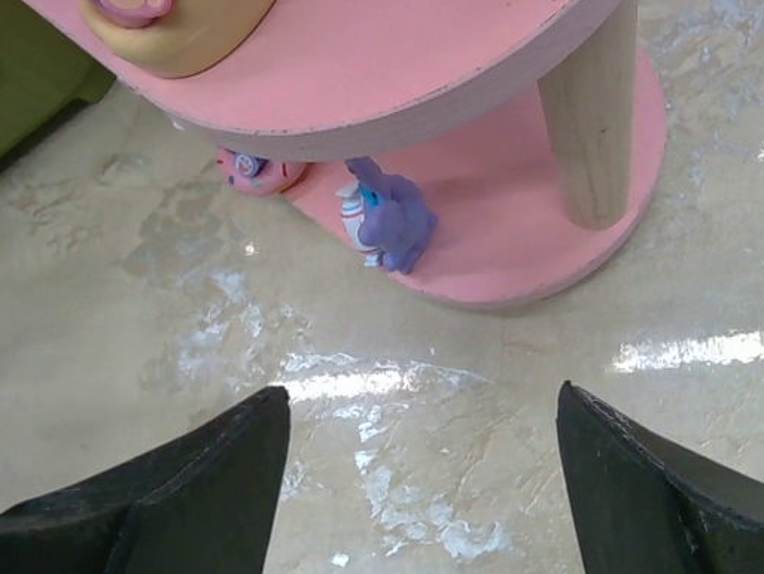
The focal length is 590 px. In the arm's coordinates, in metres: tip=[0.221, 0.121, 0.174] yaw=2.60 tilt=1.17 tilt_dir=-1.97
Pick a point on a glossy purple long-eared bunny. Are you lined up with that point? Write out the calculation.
Glossy purple long-eared bunny: pixel (399, 225)
Where the gripper would land if it went straight down: (527, 445)
Gap right in the image ≈ -0.030 m
Gap up in the image ≈ 0.080 m
Image right, in the arm's axes = (cos(yaw), sin(yaw)) = (cos(2.60), sin(2.60)) = (-0.857, 0.516)
Image up, in the arm's axes = (-sin(yaw), cos(yaw)) = (-0.516, -0.857)
Move = gap right × image right + gap up × image up = -0.030 × (-0.857, 0.516) + 0.080 × (-0.516, -0.857) = (-0.016, -0.084) m
Goal = tip + move = (0.221, 0.121) + (-0.016, -0.084) = (0.205, 0.037) m
Distance to move = √((-0.016)² + (-0.084)²) = 0.086 m
Lined up (within 0.02 m)? 0.086 ≥ 0.02, so no
